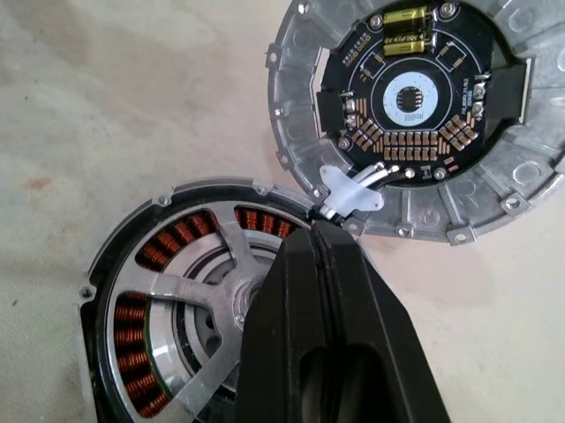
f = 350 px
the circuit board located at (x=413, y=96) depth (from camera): 0.101 meters
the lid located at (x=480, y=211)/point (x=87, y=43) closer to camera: the lid located at (x=480, y=211)
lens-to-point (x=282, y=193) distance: 0.116 meters
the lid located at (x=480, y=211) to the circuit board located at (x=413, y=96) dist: 0.039 meters
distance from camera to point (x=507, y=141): 0.091 meters
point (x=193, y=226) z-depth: 0.105 meters
